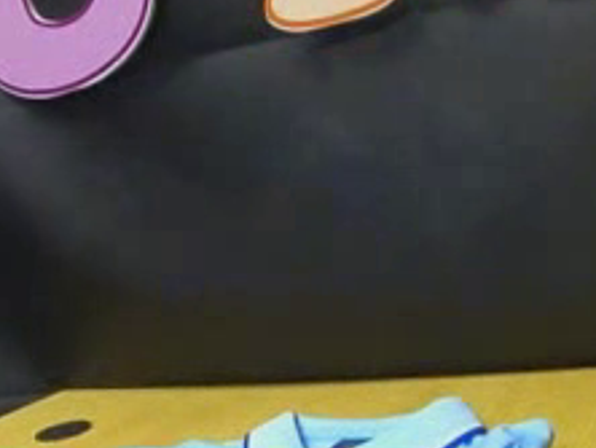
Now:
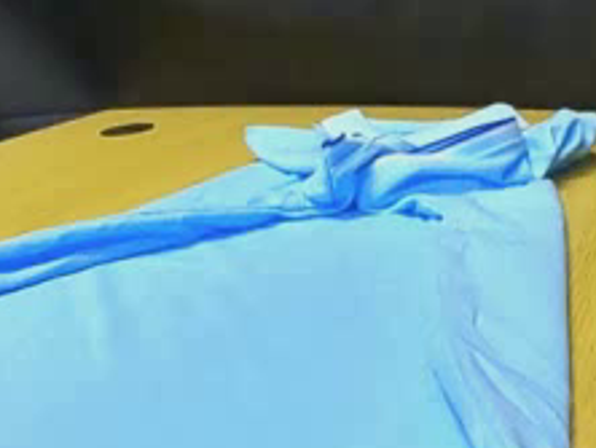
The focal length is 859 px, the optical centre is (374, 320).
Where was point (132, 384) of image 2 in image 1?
out of view
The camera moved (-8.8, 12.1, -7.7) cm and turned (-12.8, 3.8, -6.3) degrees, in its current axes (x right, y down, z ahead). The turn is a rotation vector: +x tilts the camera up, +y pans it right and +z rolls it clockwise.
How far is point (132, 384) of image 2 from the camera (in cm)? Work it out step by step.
Match in image 1: out of view, so can't triangulate
Estimated depth ~ 28.7 cm
